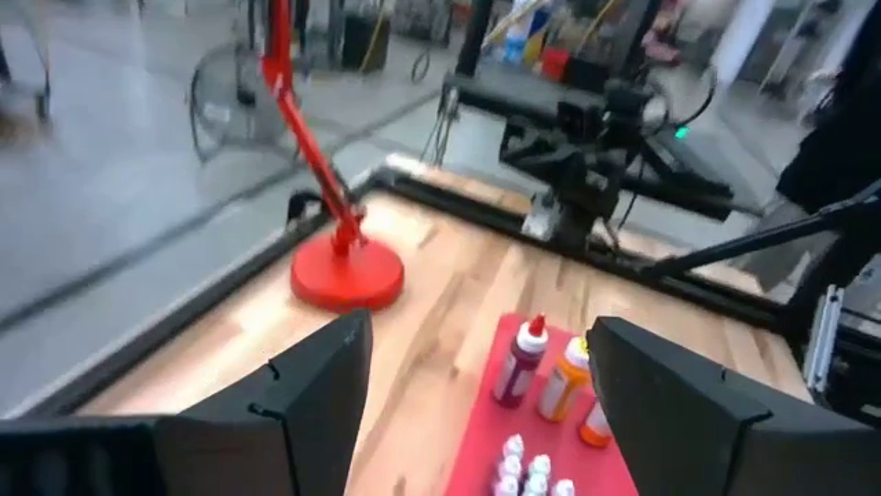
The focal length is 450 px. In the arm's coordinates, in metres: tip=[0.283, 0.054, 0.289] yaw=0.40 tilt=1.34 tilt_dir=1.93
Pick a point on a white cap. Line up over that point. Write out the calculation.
White cap: pixel (576, 353)
Spot straight below the gripper: below the picture
Offset right in the picture ≈ 0.174 m
Offset up in the picture ≈ 0.251 m
Picture right, in the arm's axes = (cos(yaw), sin(yaw)) = (cos(0.40), sin(0.40)) = (0.921, 0.389)
Picture up, in the arm's axes = (-sin(yaw), cos(yaw)) = (-0.389, 0.921)
Move = offset right * picture right + offset up * picture up = 0.174 * (0.921, 0.389) + 0.251 * (-0.389, 0.921) = (0.063, 0.299) m
Target = tip + move = (0.283, 0.054) + (0.063, 0.299) = (0.346, 0.353) m
Distance to move = sqrt(0.063^2 + 0.299^2) = 0.306 m
Lined up to begin with (within 0.02 m)? 0.306 >= 0.02, so no
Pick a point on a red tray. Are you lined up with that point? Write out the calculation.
Red tray: pixel (592, 466)
Spot straight below the gripper: below the picture
Offset right in the picture ≈ 0.210 m
Offset up in the picture ≈ 0.184 m
Picture right, in the arm's axes = (cos(yaw), sin(yaw)) = (cos(0.40), sin(0.40)) = (0.921, 0.389)
Picture up, in the arm's axes = (-sin(yaw), cos(yaw)) = (-0.389, 0.921)
Move = offset right * picture right + offset up * picture up = 0.210 * (0.921, 0.389) + 0.184 * (-0.389, 0.921) = (0.122, 0.251) m
Target = tip + move = (0.283, 0.054) + (0.122, 0.251) = (0.405, 0.305) m
Distance to move = sqrt(0.122^2 + 0.251^2) = 0.279 m
Lined up (within 0.02 m)? 0.279 >= 0.02, so no
